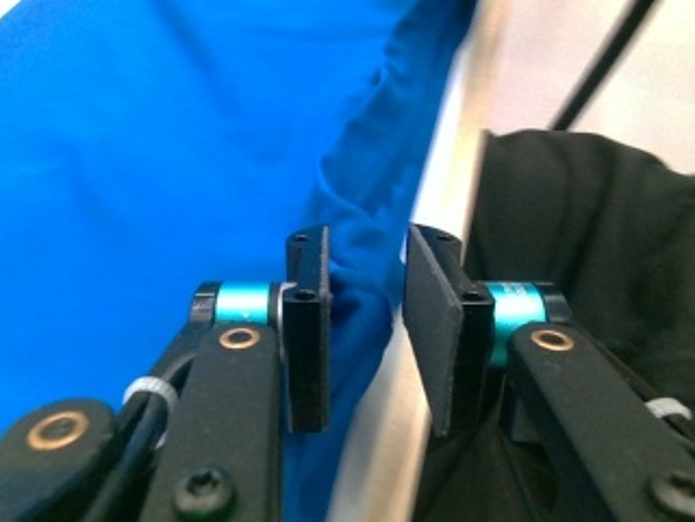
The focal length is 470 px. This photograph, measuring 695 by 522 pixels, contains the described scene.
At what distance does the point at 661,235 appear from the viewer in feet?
0.85

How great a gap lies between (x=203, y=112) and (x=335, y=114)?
56 millimetres

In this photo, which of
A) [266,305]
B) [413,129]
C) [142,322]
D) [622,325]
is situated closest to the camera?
[266,305]

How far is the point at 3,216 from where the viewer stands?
0.17m

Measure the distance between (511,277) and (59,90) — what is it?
24.1 centimetres

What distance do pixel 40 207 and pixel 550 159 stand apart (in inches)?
10.71

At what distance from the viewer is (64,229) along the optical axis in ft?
0.55

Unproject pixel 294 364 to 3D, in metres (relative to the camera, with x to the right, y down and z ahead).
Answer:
(-0.009, 0.018, 0.080)

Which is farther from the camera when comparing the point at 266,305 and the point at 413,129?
the point at 413,129

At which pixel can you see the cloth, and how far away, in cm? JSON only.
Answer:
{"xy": [83, 218], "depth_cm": 16.9}

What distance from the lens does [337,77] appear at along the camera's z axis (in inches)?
7.74

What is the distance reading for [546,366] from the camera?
0.07 metres

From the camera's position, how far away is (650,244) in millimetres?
260

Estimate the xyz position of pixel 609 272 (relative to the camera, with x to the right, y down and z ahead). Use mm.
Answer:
(139, 6, 256)

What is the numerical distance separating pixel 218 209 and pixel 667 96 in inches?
44.27

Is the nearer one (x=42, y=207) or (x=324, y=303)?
(x=324, y=303)

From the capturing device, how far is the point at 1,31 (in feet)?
0.70

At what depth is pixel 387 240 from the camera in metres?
0.15
